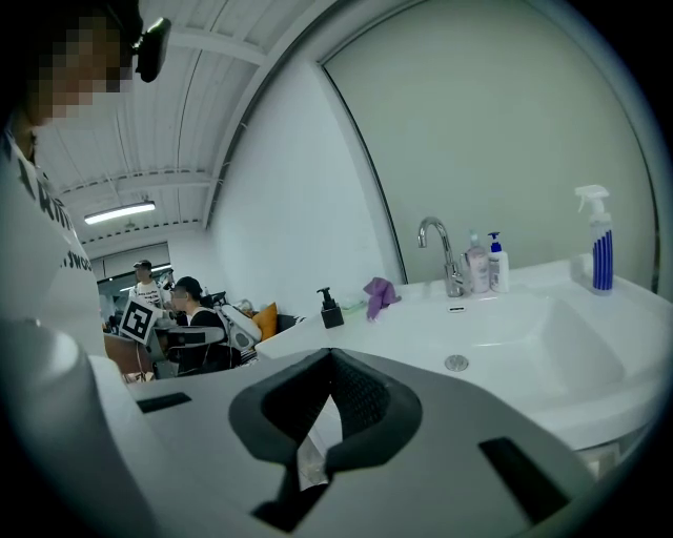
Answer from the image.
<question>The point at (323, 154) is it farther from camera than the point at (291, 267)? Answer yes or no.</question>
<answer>No</answer>
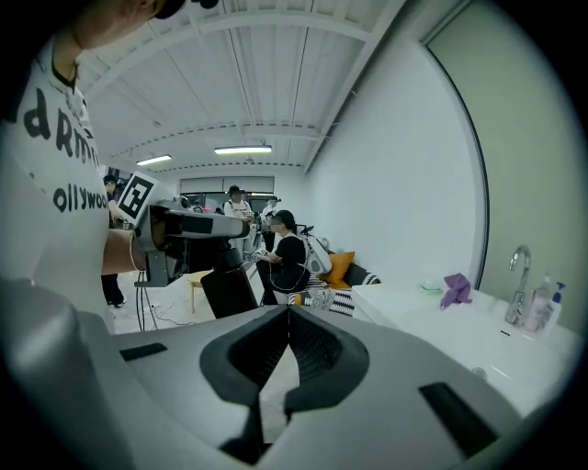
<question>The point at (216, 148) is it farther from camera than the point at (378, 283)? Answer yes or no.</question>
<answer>Yes</answer>
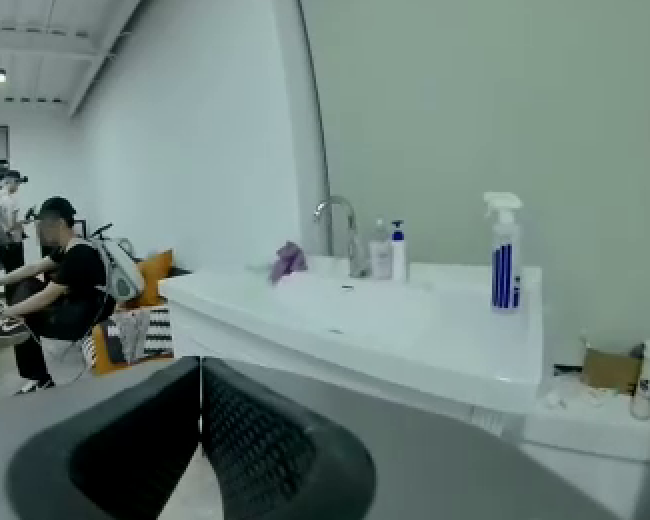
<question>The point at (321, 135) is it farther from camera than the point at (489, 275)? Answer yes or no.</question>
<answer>Yes</answer>
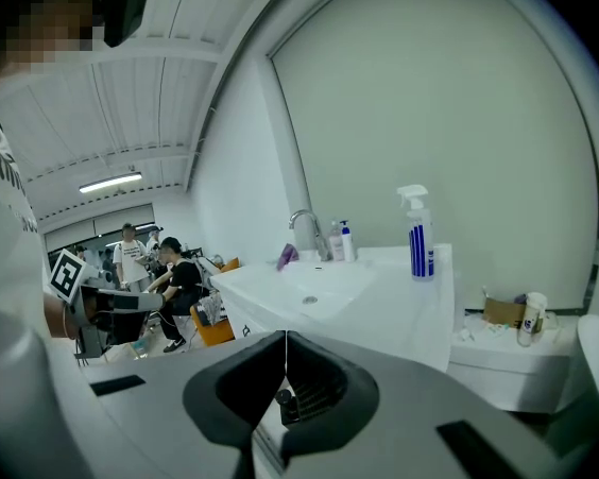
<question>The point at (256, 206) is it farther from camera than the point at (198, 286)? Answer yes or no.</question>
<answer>No</answer>
